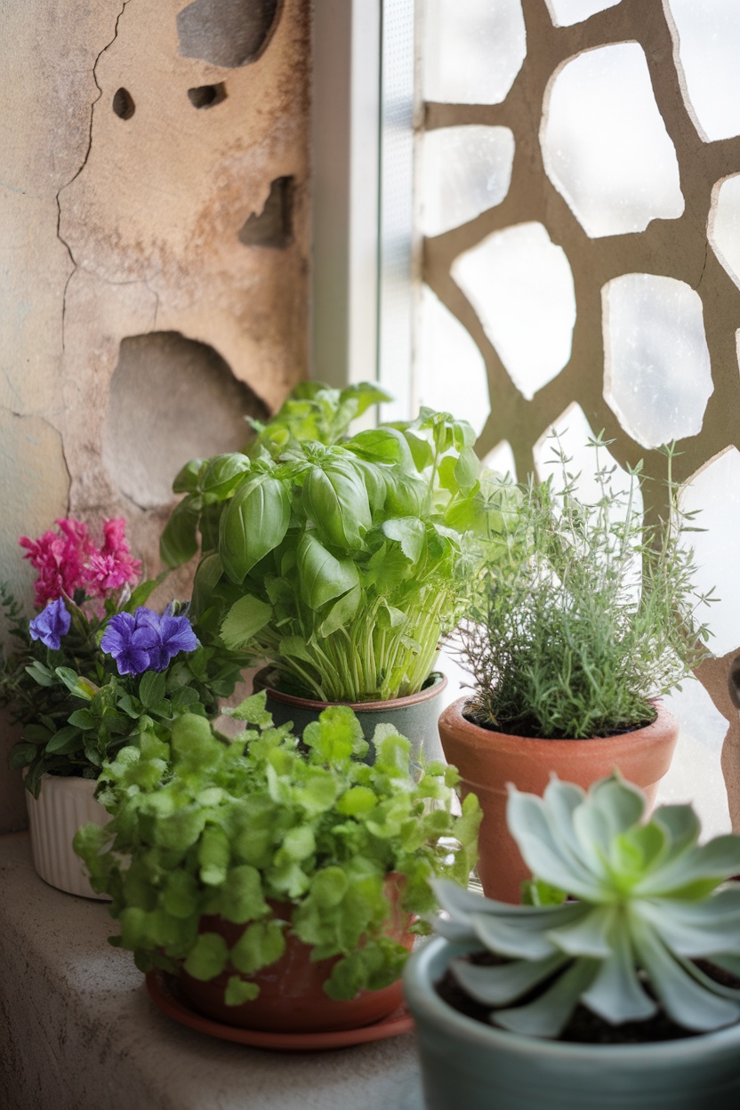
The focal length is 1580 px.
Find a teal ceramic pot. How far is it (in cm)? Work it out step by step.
Location: (370, 714)
Edges: (254, 689), (436, 720)
Size in pixels = √((436 - 254)² + (720 - 689)²) = 185 px
Physical size ≈ 13.2 cm
Distance from the camera = focal length × physical size / size in pixels = 1580 × 13.2 / 185 = 112.7 cm
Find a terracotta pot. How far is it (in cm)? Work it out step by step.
Location: (534, 774)
Edges: (464, 793), (677, 734)
Size in pixels = √((677 - 464)² + (793 - 734)²) = 221 px
Physical size ≈ 13.9 cm
Distance from the camera = focal length × physical size / size in pixels = 1580 × 13.9 / 221 = 99.4 cm
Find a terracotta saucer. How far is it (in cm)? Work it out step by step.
Location: (270, 1041)
Edges: (153, 1001), (408, 1032)
Size in pixels = √((408 - 153)² + (1032 - 1001)²) = 257 px
Physical size ≈ 15.0 cm
Distance from the camera = focal length × physical size / size in pixels = 1580 × 15.0 / 257 = 92.2 cm
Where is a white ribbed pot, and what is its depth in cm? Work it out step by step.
Location: (62, 829)
Edges: (61, 776), (67, 893)
Size in pixels = √((67 - 61)² + (893 - 776)²) = 117 px
Physical size ≈ 8.3 cm
Distance from the camera = focal length × physical size / size in pixels = 1580 × 8.3 / 117 = 112.1 cm
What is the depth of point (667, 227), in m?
1.12
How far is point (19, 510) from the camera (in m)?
1.23
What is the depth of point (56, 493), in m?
1.25
